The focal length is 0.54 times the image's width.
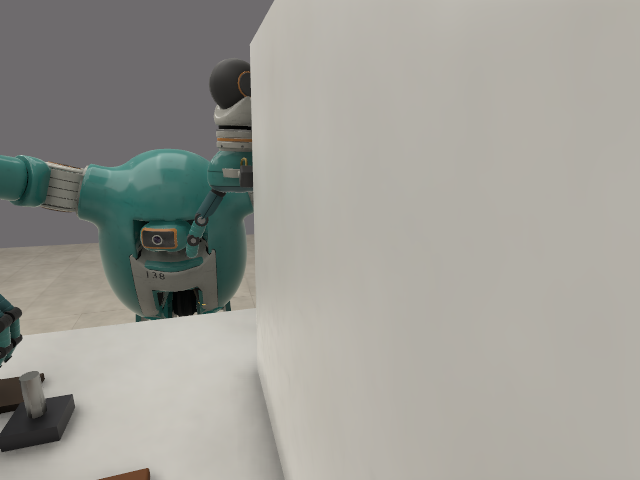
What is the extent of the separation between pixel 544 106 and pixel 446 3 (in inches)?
1.72

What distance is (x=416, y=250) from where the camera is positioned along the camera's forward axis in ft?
0.359

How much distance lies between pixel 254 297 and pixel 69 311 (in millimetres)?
1322

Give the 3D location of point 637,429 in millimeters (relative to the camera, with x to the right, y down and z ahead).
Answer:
(49, 29, 55)

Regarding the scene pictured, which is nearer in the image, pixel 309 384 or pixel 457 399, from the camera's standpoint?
pixel 457 399

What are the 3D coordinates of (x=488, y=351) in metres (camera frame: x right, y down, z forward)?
(0.040, 0.026, 0.083)

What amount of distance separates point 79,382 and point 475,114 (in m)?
0.599

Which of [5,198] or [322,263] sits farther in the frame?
[5,198]

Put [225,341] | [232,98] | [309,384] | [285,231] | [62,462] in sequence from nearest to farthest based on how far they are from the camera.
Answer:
[309,384] < [285,231] < [62,462] < [232,98] < [225,341]

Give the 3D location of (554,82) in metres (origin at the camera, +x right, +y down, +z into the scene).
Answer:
(0.043, -0.029, 0.064)

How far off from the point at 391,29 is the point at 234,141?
1.341 feet

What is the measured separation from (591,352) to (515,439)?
0.030 m

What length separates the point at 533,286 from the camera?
0.071 meters

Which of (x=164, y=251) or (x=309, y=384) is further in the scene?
(x=164, y=251)

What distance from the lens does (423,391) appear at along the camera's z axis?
0.110 meters

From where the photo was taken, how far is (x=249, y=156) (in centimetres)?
50.8

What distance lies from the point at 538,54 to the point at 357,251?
98 mm

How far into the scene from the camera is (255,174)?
1.410ft

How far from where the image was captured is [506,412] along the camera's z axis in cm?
7.9

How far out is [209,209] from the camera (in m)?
0.523

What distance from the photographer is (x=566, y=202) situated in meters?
0.063

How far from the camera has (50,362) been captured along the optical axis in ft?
1.750

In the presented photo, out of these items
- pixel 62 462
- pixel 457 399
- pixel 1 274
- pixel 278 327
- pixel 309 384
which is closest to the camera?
pixel 457 399
